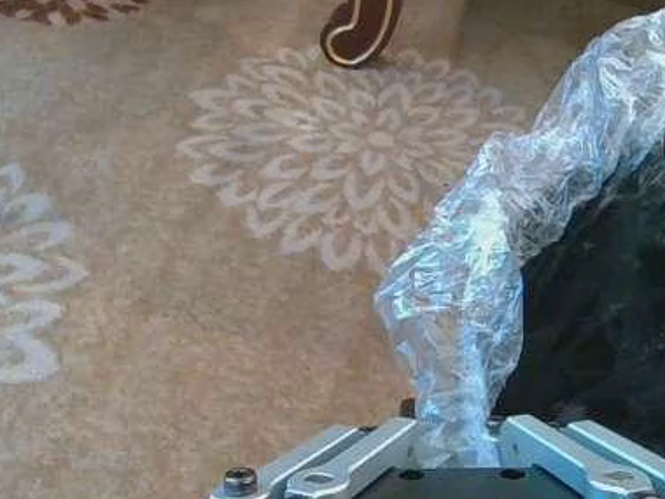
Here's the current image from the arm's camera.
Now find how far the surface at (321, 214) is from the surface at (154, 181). 176 mm
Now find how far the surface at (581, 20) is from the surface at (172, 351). 913 mm
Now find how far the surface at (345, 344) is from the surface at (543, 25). 746 mm
